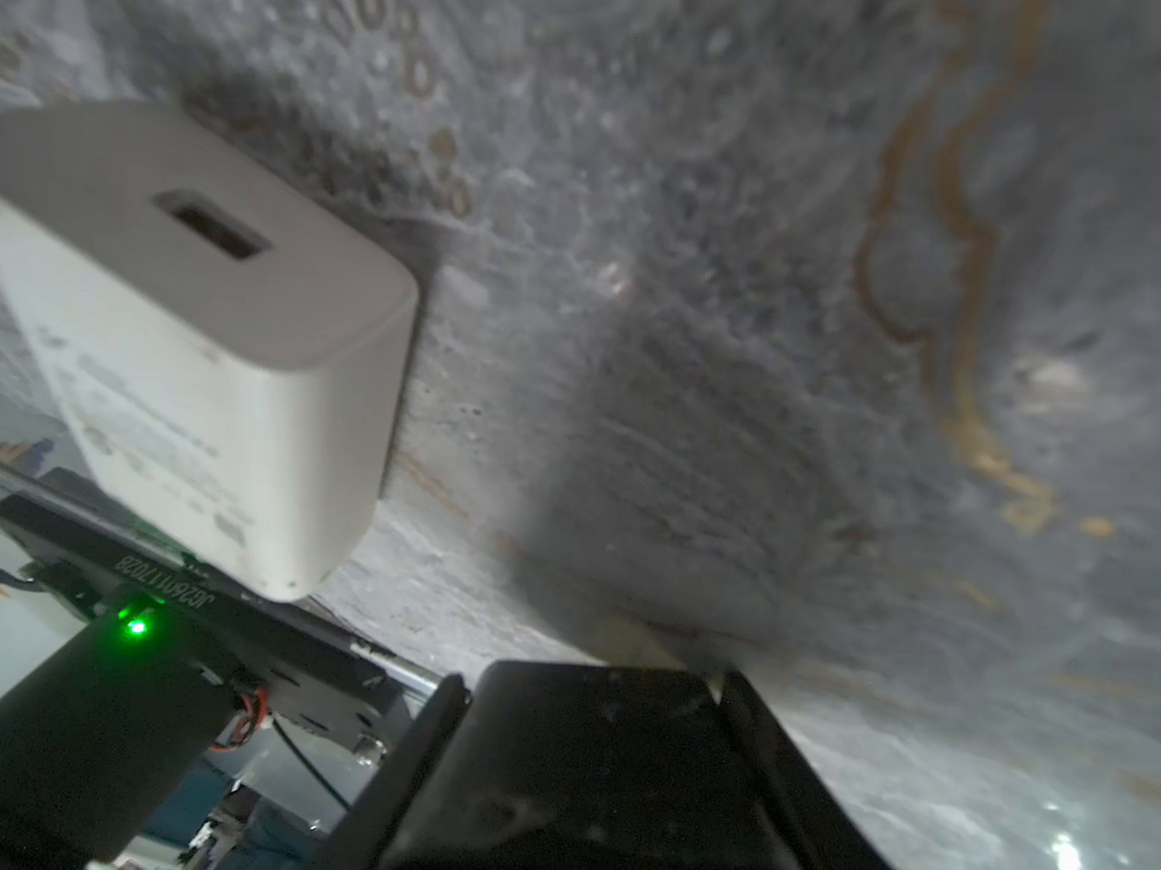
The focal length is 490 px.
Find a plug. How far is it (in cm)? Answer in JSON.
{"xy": [170, 323], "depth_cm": 4.9}
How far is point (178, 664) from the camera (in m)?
0.180
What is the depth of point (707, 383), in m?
0.061
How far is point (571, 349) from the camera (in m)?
0.065
